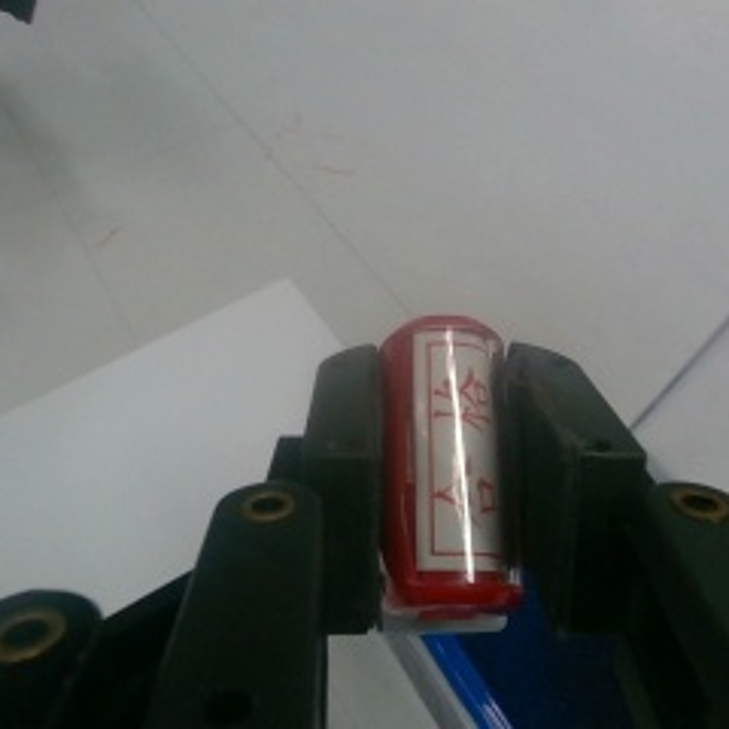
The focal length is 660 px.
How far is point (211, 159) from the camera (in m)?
0.30
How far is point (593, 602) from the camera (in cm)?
7.6
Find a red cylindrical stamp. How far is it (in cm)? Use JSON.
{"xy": [454, 584], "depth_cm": 8.2}
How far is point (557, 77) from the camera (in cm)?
33.7
